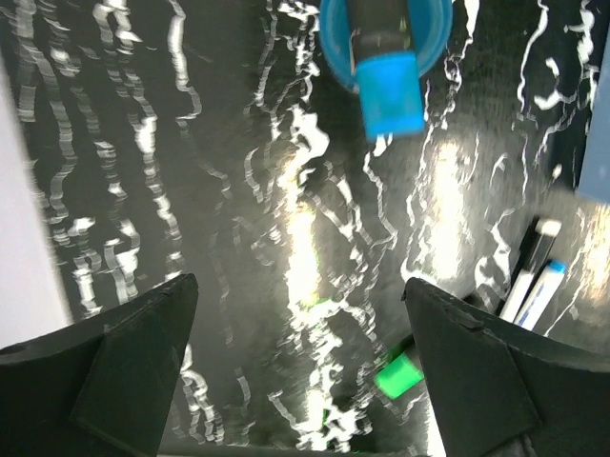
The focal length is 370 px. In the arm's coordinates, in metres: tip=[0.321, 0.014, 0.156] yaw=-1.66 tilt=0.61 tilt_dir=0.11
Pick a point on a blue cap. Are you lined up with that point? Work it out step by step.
Blue cap: at (388, 76)
Where the gripper would land if lowered straight down: (328, 209)
Offset right in the image ≈ 0.032 m
Offset up in the image ≈ 0.082 m
Image right, in the arm's axes = (cos(yaw), sin(yaw)) = (cos(-1.66), sin(-1.66)) = (-0.089, -0.996)
Image up, in the arm's axes = (-sin(yaw), cos(yaw)) = (0.996, -0.089)
Move = offset right × image right + offset up × image up = 0.032 × (-0.089, -0.996) + 0.082 × (0.996, -0.089) = (0.079, -0.039) m
New position = tip + move = (0.321, 0.014) + (0.079, -0.039) = (0.400, -0.025) m
Distance to move = √(0.079² + (-0.039)²) = 0.088 m
Lined up (within 0.02 m)? 0.088 ≥ 0.02, so no
